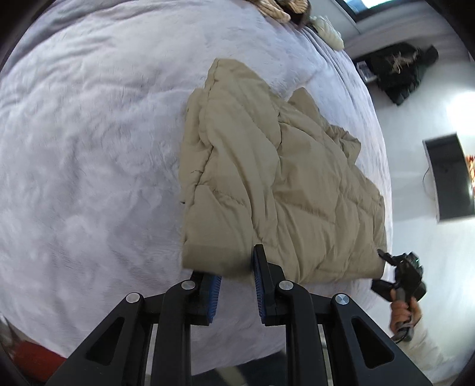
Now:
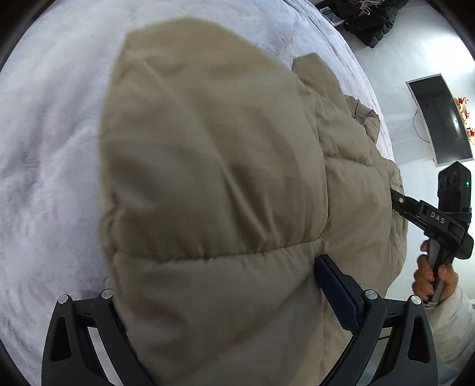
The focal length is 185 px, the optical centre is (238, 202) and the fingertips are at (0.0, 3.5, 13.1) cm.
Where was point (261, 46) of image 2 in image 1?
[277, 82]
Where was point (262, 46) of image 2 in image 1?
[278, 82]
